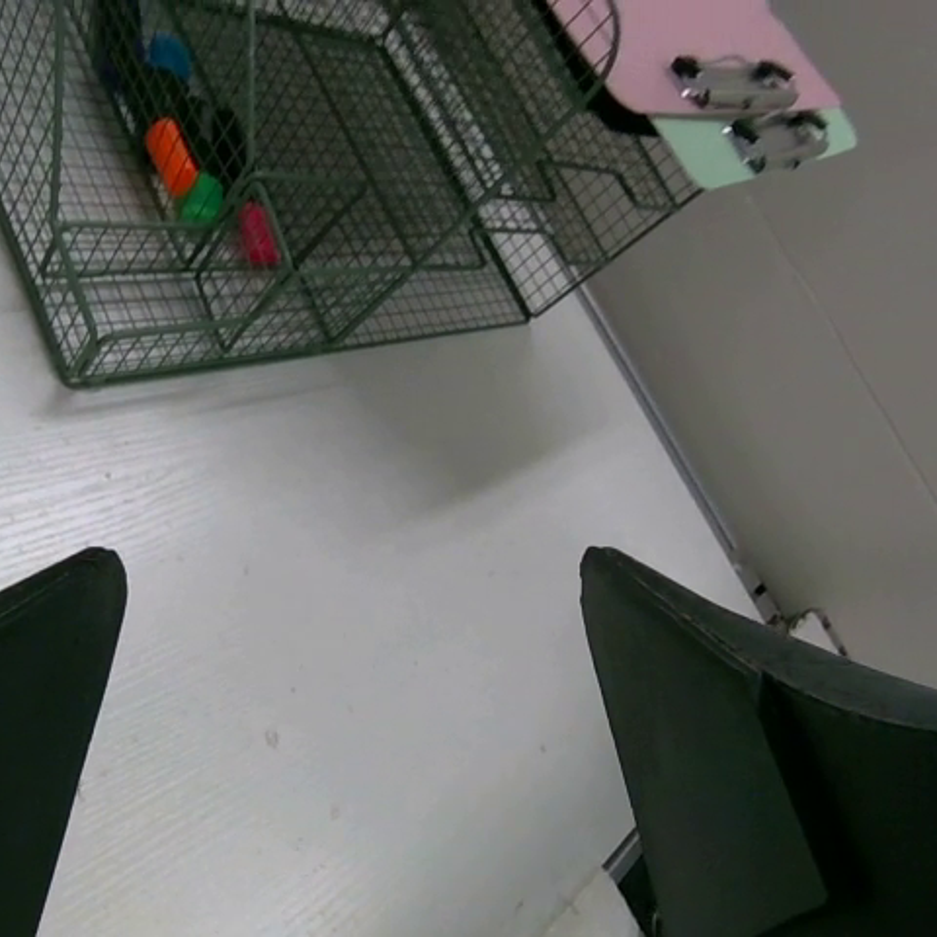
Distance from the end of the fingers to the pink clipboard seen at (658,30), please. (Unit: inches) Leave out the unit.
14.2
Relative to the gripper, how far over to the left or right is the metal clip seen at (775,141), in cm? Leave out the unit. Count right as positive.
+21.6
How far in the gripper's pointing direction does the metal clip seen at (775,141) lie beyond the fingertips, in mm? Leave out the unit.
308
